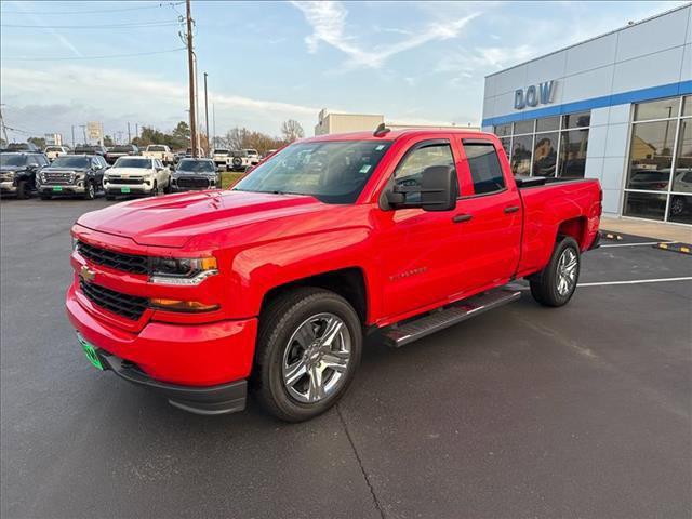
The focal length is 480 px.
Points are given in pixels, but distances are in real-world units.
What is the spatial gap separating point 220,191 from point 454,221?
2.05 meters

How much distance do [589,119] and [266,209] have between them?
51.7 feet

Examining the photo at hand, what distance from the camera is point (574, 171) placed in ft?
54.9

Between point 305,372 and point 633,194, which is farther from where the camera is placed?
point 633,194

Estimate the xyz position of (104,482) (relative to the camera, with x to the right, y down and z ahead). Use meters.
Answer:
(-1.33, 1.23, 2.65)

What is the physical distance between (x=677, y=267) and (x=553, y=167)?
33.7 feet

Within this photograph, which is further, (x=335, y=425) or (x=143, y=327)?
(x=335, y=425)

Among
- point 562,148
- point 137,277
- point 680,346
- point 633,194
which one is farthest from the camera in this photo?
point 562,148

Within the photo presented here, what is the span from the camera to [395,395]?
3.68 metres

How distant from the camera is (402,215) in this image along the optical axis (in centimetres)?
360

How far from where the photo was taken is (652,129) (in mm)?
13625

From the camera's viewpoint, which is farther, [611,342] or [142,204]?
[611,342]

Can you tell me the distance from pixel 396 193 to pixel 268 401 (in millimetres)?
1680

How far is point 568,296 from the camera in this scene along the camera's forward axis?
6000 mm

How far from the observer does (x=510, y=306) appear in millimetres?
5957

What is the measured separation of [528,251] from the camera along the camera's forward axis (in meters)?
5.05

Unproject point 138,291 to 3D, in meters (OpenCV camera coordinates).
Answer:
(-1.16, 0.18, 2.71)

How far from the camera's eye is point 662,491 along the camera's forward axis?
261 cm

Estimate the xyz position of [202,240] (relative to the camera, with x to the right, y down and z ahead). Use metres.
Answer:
(-0.78, -0.10, 2.62)

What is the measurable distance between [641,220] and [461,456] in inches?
553

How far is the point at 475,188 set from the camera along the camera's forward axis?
14.5ft

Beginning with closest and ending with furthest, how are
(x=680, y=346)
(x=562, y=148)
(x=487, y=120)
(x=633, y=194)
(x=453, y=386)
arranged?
(x=453, y=386) → (x=680, y=346) → (x=633, y=194) → (x=562, y=148) → (x=487, y=120)

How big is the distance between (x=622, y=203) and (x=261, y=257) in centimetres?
1514
